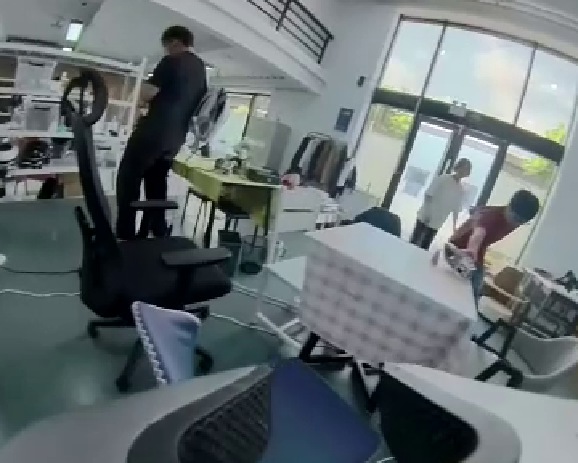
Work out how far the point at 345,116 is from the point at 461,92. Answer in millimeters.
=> 2110
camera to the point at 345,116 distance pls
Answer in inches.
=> 168.9
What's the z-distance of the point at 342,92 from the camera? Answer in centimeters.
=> 429.8
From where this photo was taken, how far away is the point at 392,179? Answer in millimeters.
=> 4133
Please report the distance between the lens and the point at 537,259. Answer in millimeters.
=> 2447
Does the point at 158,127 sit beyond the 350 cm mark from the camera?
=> No
